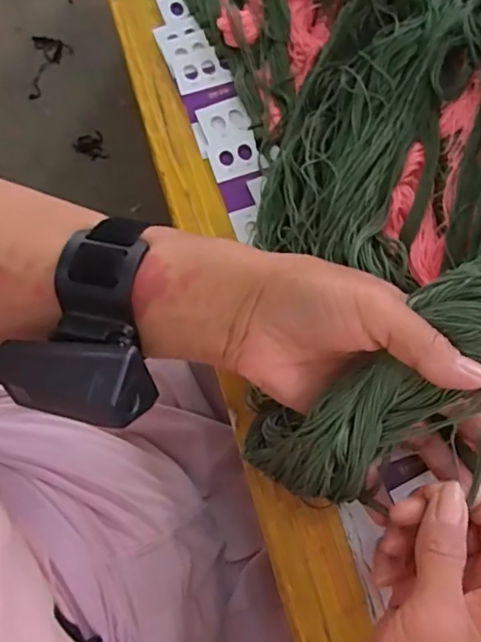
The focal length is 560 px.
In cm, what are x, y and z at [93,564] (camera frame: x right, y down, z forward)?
(-7.8, 13.6, 32.9)

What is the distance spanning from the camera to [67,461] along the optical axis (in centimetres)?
37.4

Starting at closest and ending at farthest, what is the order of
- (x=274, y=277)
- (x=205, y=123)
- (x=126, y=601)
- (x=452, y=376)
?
(x=452, y=376), (x=274, y=277), (x=126, y=601), (x=205, y=123)

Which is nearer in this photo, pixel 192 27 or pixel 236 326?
pixel 236 326

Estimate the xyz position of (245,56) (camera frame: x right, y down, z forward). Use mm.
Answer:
(8, -188, 418)

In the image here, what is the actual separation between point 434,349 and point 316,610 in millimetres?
170

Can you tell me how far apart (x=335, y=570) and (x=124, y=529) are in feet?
0.42

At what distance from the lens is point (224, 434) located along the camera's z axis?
44.2cm

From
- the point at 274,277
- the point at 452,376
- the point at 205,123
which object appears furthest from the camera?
the point at 205,123

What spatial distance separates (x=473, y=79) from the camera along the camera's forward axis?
0.31 meters

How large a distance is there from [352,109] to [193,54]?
158 mm

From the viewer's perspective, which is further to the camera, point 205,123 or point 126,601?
point 205,123

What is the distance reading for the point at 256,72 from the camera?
412 mm

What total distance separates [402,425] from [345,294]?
71 millimetres

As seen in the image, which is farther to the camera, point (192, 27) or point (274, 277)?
point (192, 27)

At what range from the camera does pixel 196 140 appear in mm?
419

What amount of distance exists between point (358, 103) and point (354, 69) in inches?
0.84

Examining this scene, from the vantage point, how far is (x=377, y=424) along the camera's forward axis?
25.8cm

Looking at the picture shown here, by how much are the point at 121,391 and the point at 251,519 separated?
0.23m

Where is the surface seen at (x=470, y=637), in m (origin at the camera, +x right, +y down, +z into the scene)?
(0.090, 0.124, 0.203)

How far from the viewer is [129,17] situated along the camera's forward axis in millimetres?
467

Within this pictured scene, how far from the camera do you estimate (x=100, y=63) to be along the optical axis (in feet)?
4.28

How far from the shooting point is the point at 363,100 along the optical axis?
1.103 feet
